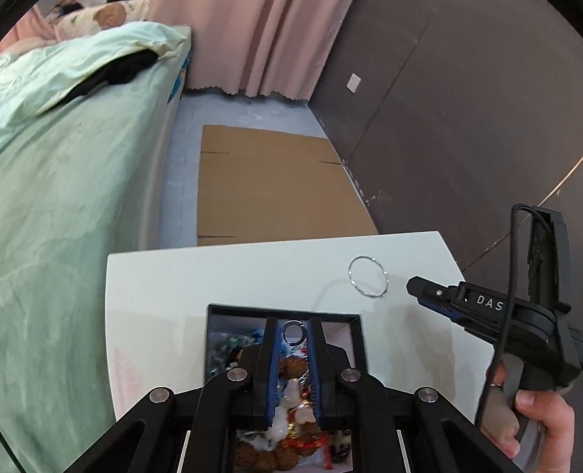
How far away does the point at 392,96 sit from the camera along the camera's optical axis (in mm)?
865

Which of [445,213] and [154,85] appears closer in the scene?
[154,85]

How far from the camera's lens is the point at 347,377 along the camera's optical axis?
0.072m

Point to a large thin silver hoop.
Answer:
(368, 261)

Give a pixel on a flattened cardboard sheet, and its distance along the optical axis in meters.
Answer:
(273, 188), 0.960 meters

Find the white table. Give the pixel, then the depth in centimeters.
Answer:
(207, 278), 20.8 centimeters

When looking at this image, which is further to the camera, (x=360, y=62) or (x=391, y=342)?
(x=360, y=62)

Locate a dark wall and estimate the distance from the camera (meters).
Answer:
(475, 118), 0.546 meters

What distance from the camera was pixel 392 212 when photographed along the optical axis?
0.917m

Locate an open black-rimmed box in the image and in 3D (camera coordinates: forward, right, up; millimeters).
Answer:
[330, 327], at (174, 29, -66)

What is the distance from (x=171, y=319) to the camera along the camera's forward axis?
0.176m

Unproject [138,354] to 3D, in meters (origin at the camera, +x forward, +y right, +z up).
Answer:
(0.150, -0.116, -0.086)

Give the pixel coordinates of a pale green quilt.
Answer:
[54,180]

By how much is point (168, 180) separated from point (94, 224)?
709 mm

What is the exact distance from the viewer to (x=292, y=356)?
170mm

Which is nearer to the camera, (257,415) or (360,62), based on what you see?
(257,415)

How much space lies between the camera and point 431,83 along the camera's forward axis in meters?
0.675

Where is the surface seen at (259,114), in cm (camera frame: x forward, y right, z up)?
(131.8, -17.7, 69.8)

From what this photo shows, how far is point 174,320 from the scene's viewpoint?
17.7 centimetres

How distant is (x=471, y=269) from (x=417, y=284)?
0.557 m

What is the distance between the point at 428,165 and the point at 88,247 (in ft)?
2.930

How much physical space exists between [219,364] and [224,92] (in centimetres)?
162.5

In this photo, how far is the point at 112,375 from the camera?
132 mm
